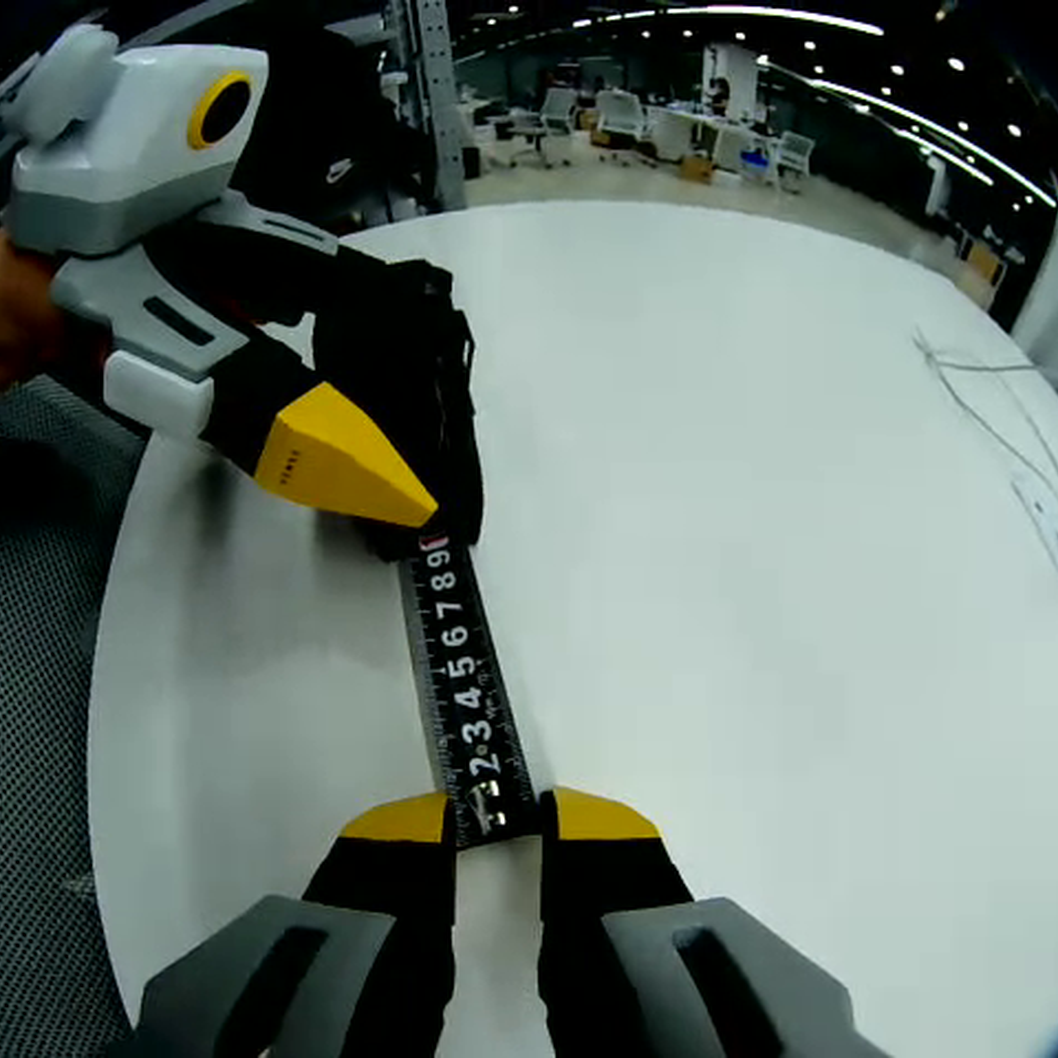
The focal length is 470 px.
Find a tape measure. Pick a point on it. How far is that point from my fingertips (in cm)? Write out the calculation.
Where the fingertips would meet: pixel (515, 773), depth ≈ 12.5 cm
Tape measure: pixel (479, 761), depth ≈ 11.0 cm
Forward = object depth - fingertip depth = 11.0 - 12.5 = -1.5 cm
Right of the fingertips ≈ -1.0 cm
Down from the fingertips ≈ -1.1 cm
Total distance = sqrt(forward^2 + right^2 + down^2) = sqrt((-1.5)^2 + (-1.0)^2 + (-1.1)^2) = 2.1 cm
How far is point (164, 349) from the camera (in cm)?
9.8
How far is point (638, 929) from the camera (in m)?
0.05
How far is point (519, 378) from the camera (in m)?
0.21
